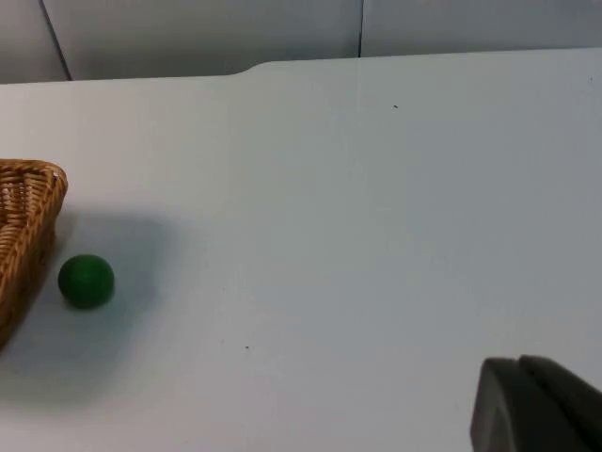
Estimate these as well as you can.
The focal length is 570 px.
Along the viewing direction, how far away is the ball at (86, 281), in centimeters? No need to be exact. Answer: 47 centimeters
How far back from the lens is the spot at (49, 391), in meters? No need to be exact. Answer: 0.44 meters
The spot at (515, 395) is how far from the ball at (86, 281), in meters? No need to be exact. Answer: 0.43 meters
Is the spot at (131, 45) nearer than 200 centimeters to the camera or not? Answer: yes
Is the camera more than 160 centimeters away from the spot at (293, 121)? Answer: no
